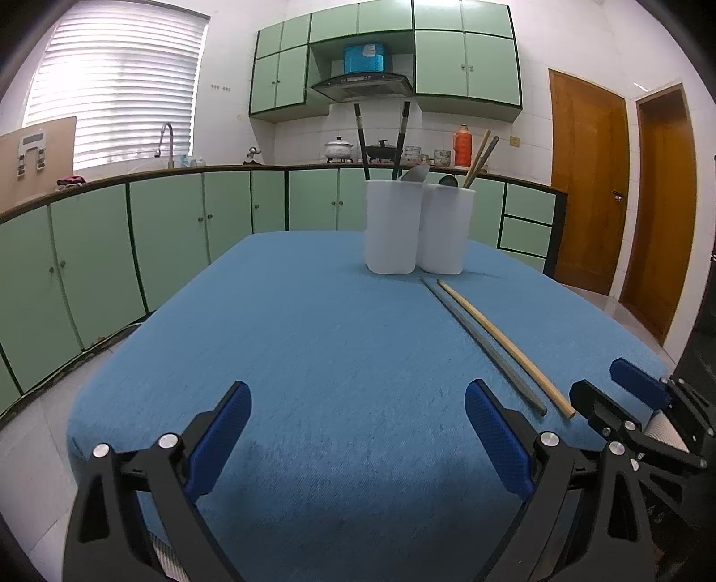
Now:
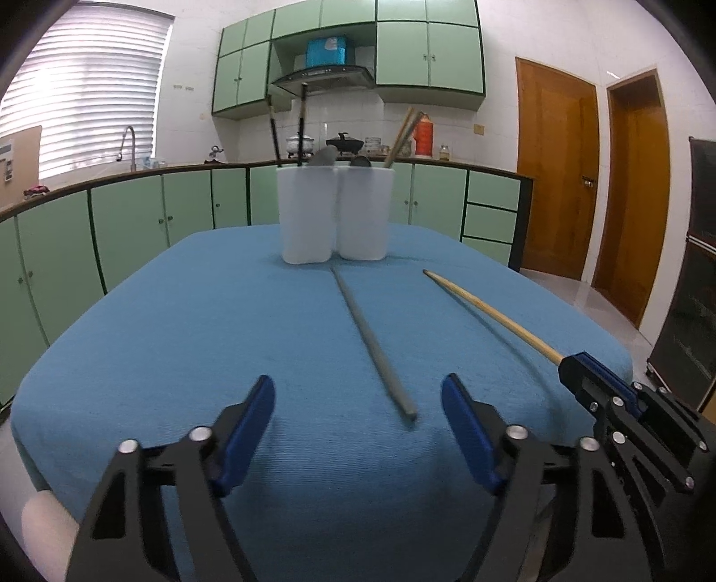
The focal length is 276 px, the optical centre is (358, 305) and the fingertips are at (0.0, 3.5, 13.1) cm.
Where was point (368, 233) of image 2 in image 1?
[450, 248]
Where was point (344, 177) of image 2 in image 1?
[432, 194]
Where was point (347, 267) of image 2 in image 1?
[433, 280]
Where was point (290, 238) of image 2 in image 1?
[374, 248]
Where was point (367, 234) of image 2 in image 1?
[448, 249]
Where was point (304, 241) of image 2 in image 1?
[389, 252]
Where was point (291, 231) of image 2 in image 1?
[375, 242]
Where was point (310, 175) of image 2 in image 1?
[403, 190]
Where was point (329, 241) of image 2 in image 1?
[414, 254]
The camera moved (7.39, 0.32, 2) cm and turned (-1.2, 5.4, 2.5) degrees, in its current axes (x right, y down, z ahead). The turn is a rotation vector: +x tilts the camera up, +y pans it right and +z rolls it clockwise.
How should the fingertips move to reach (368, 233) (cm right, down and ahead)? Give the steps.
Match in image 1: (450, 248)
Lens distortion: too large to triangulate
Estimated depth ~ 34.1 cm
Right of the camera ~ 1.2 cm
Down from the camera ~ -9.2 cm
Offset = (right, down, depth) - fingertips = (1.2, -9.2, 34.1) - (0.0, 3.5, 13.1) = (1.2, -12.7, 21.0) cm
Would closing now pinch that exact spot? no
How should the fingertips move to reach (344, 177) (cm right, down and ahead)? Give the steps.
Match in image 1: (432, 194)
Lens distortion: too large to triangulate
Estimated depth ~ 30.5 cm
Right of the camera ~ -1.7 cm
Down from the camera ~ -15.4 cm
Offset = (right, down, depth) - fingertips = (-1.7, -15.4, 30.5) - (0.0, 3.5, 13.1) = (-1.7, -18.9, 17.4) cm
Would closing now pinch that exact spot? no
